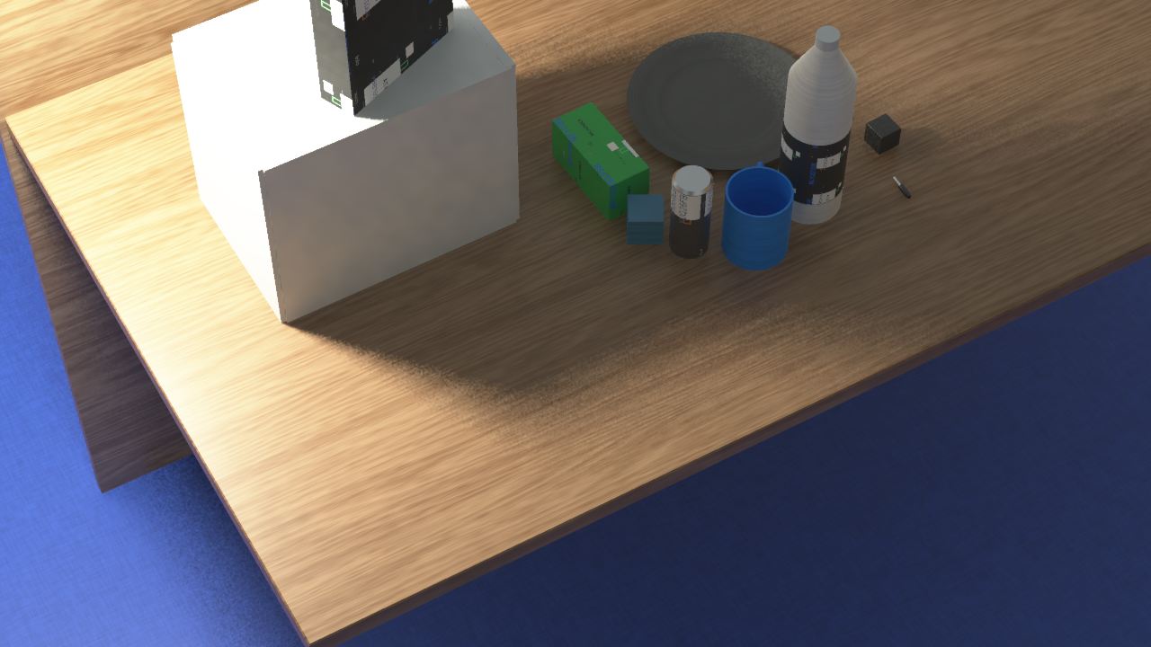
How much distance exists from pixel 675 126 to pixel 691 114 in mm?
31

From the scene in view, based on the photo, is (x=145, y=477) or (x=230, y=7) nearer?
(x=230, y=7)

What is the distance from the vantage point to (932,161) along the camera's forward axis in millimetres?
3181

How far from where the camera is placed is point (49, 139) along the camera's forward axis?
10.505 feet

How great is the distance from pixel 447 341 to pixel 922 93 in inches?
30.94

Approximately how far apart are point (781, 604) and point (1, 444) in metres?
1.36

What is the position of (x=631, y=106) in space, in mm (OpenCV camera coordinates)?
(78, -301, 3223)

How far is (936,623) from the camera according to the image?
3.79 m

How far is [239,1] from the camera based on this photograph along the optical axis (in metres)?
3.30

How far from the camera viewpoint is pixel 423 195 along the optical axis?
2966mm

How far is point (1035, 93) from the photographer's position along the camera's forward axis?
3.26 metres

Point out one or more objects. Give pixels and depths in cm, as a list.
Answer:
- can [691,211]: 299.1 cm
- plate [712,100]: 324.5 cm

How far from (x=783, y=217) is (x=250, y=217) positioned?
0.68m

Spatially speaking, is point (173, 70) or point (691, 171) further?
point (173, 70)

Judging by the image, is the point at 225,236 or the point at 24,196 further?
the point at 24,196

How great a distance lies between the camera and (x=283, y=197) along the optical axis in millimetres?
2827

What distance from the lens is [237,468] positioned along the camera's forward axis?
9.390 feet

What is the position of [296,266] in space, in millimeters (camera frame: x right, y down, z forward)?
(-352, -72, 2933)
